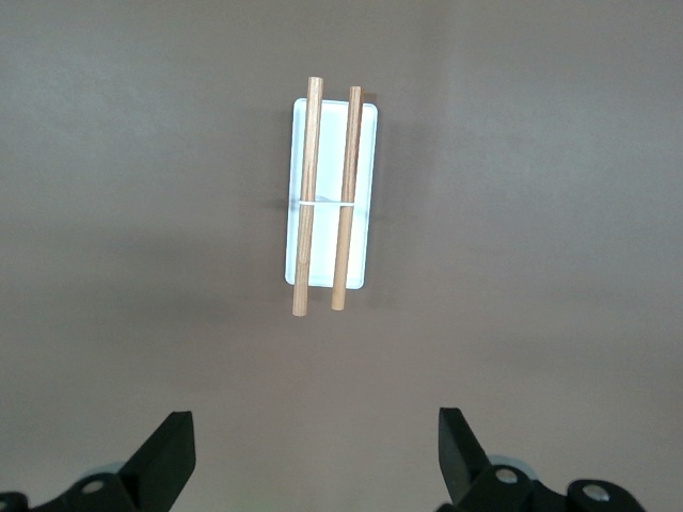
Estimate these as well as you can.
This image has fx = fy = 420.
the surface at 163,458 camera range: 5 in.
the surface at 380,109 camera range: 21 in.
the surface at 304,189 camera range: 16 in.
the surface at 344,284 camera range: 18 in.
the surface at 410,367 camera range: 23 in.
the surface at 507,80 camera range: 20 in.
